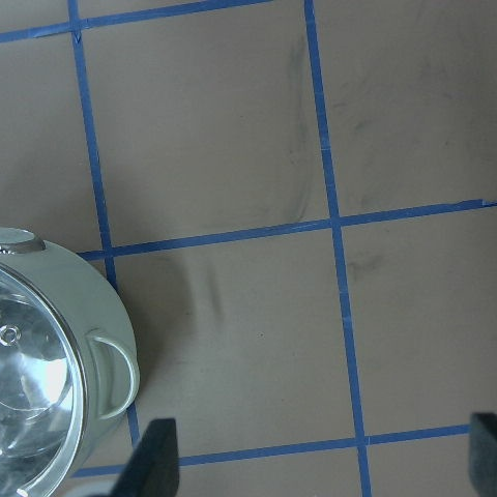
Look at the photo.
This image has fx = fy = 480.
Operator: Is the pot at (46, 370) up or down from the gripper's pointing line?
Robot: down
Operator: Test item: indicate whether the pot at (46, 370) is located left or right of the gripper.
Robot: left
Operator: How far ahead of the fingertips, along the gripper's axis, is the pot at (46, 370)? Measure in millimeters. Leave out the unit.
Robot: 260
